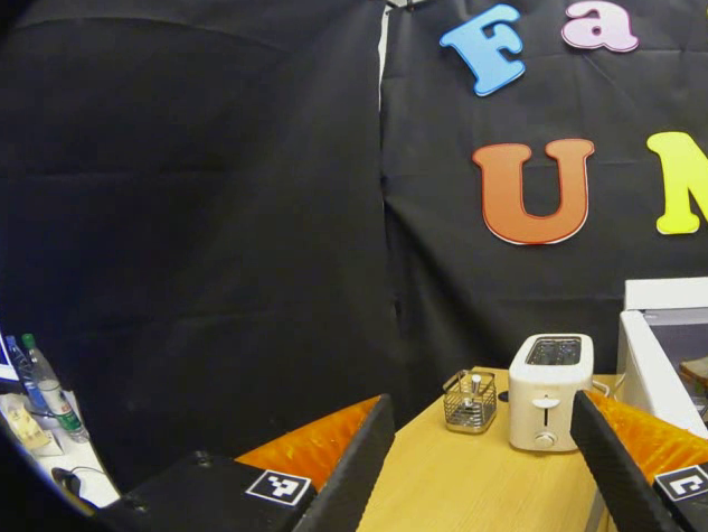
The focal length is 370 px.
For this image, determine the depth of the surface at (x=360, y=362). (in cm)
Approximately 88.9 centimeters.

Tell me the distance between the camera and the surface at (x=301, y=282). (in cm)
82.6 centimeters, roughly.

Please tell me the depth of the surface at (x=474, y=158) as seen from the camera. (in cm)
82.9 centimeters, roughly.

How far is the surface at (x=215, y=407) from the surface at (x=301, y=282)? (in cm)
I'd say 39.0 centimeters.

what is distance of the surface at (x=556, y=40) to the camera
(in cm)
Somewhere near 68.0 centimeters.

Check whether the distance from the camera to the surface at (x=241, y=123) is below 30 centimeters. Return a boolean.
false

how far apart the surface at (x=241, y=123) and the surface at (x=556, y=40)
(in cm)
About 85.7 centimeters apart.

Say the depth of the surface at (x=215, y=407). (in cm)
I'd estimate 71.3 centimeters.

